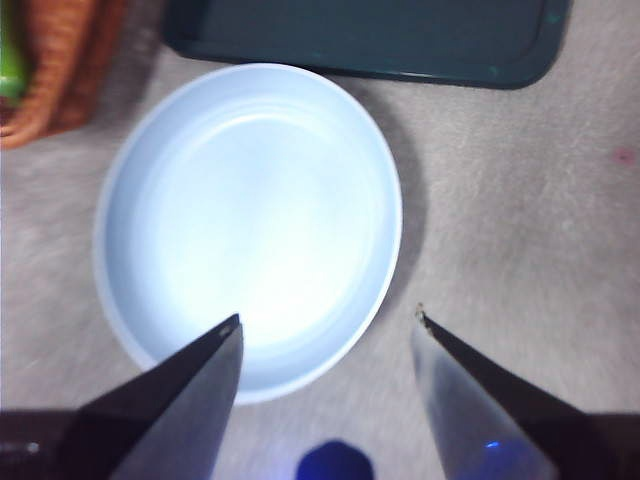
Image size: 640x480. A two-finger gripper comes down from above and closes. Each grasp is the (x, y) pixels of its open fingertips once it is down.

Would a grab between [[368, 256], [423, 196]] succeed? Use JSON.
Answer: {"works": false, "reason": "slips"}

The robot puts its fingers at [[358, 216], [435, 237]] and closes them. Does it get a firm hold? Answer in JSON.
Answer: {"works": true}

